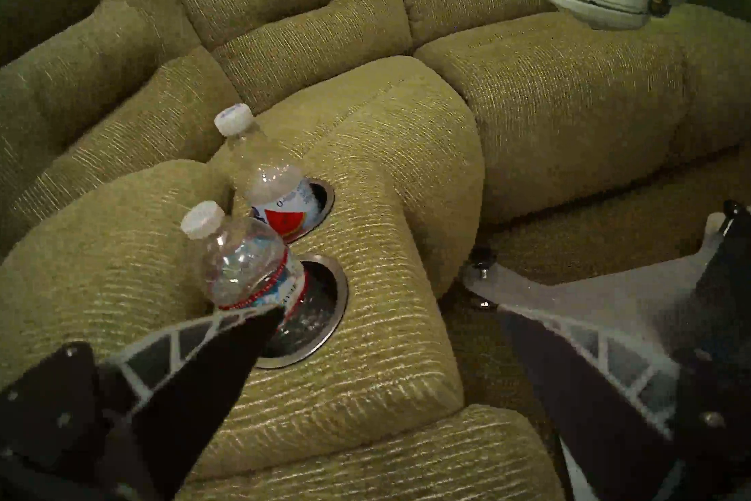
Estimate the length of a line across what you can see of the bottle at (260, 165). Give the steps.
Physical size: about 13.5 cm
Opposite edges: (224, 110), (301, 228)
Size in the image = sqrt((301 - 224)^2 + (228 - 110)^2) = 141 px
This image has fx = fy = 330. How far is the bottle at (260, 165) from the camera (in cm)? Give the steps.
Distance from the camera = focal length * physical size / size in the image = 330 * 13.5 / 141 = 31.6 cm
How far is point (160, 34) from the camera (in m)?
0.630
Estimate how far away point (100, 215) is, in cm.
28.9
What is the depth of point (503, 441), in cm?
23.3
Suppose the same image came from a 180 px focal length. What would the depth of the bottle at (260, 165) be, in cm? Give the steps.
Distance from the camera = focal length * physical size / size in the image = 180 * 13.5 / 141 = 17.2 cm
